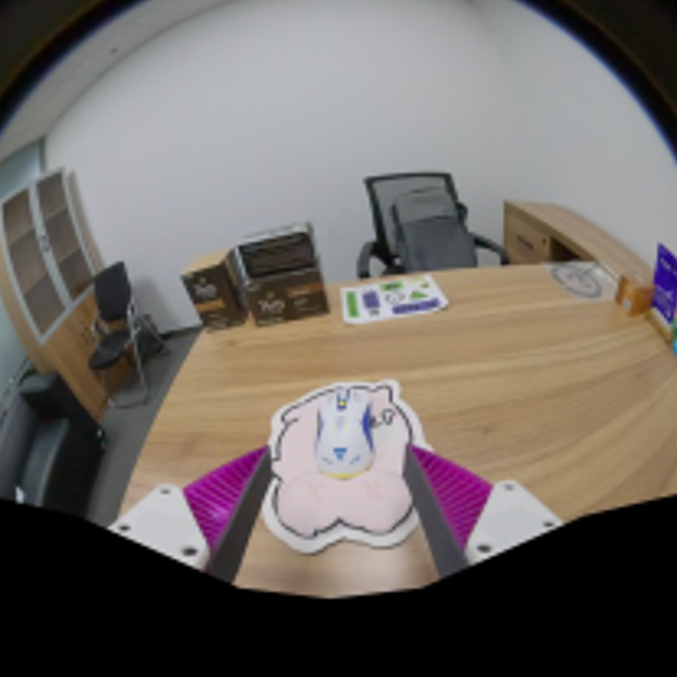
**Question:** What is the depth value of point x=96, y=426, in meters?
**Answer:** 1.15 m.

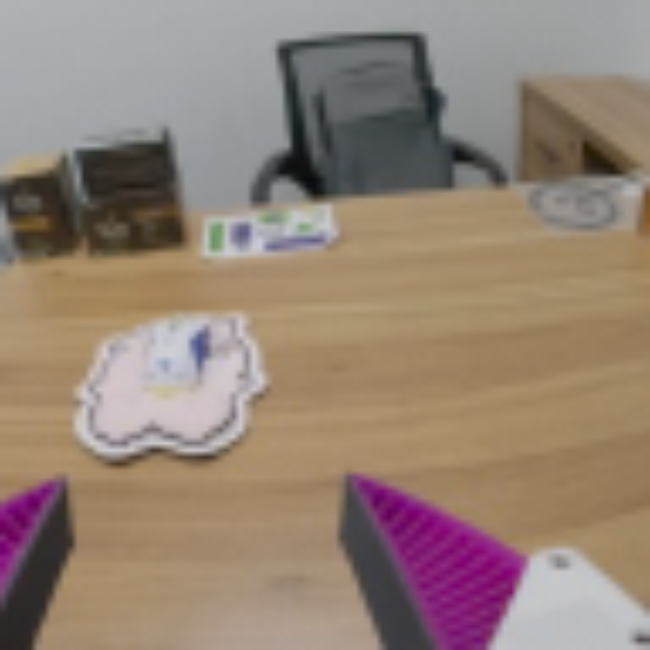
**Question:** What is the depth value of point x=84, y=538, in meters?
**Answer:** 0.45 m.

